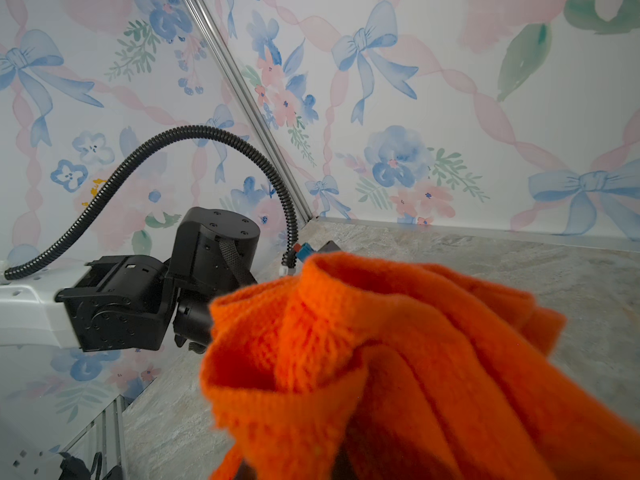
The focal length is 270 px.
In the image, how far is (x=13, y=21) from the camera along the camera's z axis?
1.496ft

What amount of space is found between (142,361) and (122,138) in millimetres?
529

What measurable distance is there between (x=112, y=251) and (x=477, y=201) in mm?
798

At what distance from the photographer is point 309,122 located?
2.273ft

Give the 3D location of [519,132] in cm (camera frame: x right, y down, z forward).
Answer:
(29.9, -15.2, 43.3)

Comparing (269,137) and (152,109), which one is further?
(269,137)

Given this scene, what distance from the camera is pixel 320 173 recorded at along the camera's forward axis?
790mm

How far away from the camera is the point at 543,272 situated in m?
0.426

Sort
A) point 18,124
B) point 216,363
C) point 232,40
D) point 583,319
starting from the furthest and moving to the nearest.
point 232,40
point 18,124
point 583,319
point 216,363

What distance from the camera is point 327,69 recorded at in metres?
0.568

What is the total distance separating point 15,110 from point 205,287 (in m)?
0.612

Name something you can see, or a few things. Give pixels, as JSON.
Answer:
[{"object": "bunched orange cloth", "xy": [388, 353]}]

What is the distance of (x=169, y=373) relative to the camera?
2.056ft

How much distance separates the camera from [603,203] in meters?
0.422

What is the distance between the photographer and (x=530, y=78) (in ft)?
1.276

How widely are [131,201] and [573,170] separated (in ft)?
2.771

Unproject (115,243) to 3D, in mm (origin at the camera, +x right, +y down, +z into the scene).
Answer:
(-487, 8, 599)

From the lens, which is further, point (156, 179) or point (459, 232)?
point (156, 179)
